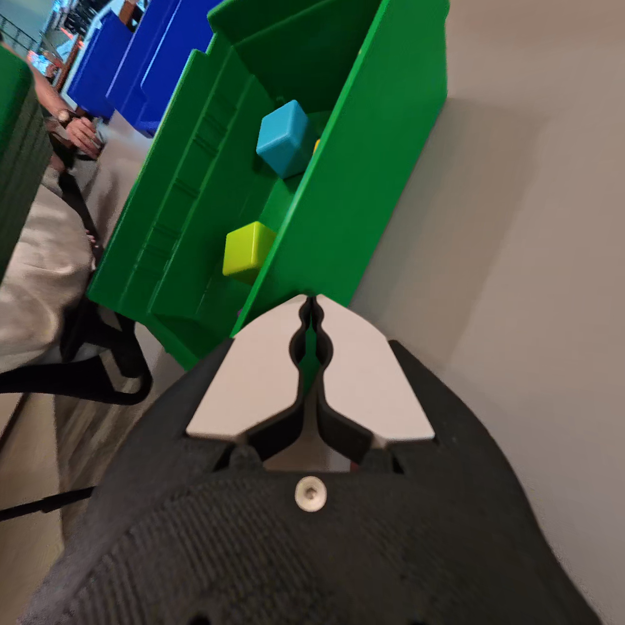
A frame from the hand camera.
- With pixel (x=495, y=23) as zero, what's the depth of pixel (x=97, y=355)?
- 24.3 inches.
- Can you see whether pixel (x=611, y=494) or the blue cube at (x=284, y=138) is farther from the camera?
- The blue cube at (x=284, y=138).
- Estimate how far from the lens pixel (x=549, y=384) is.
- 5.1 inches.
- is pixel (x=218, y=534) further away than 1 inch from cam
(yes/no)
- Yes.
- Checking: how far is pixel (x=37, y=480) from my camera right now?
- 93.0 inches.
- So how far away from us is pixel (x=123, y=166) in this picture?
- 26.3 inches.
